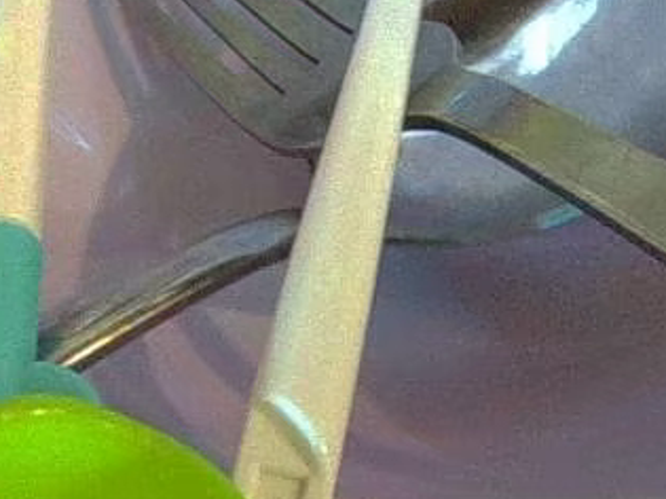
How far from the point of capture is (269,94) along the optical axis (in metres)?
0.11

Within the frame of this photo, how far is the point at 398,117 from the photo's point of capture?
0.08 m

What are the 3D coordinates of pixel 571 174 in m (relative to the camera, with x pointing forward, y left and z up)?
(0.075, -0.021, 0.006)

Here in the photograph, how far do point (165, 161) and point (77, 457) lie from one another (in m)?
0.08

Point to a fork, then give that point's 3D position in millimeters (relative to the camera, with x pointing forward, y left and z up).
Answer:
(269, 39), at (110, 8, 26)

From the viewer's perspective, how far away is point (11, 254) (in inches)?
2.59

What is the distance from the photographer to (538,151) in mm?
79

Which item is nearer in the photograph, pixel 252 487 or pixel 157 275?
pixel 252 487

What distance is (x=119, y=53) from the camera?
13.3 centimetres

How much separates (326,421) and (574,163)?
0.108 feet

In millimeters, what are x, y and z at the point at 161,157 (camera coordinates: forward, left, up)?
(127, 26, 13)

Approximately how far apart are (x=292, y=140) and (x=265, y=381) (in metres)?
0.04

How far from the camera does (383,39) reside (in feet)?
0.28

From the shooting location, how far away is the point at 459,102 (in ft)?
0.29

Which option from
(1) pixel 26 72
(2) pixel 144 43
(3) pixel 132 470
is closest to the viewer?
(3) pixel 132 470

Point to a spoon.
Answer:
(584, 15)

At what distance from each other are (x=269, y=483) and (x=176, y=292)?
0.04 meters

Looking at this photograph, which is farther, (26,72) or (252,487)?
(26,72)

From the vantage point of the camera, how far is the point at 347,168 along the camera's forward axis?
0.243 feet
